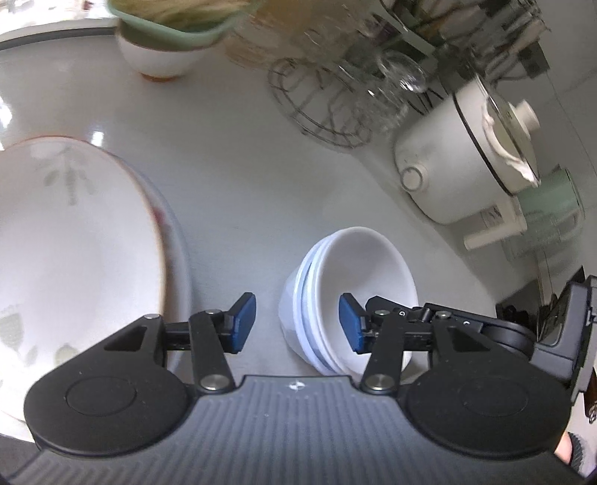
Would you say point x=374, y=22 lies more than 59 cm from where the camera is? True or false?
false
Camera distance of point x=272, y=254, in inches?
9.7 in.
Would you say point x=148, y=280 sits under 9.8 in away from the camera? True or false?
true
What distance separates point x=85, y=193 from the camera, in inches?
Close to 6.2 in.
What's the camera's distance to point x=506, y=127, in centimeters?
23.4 cm, roughly.
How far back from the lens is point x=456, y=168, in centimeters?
Maybe 30.2 cm.
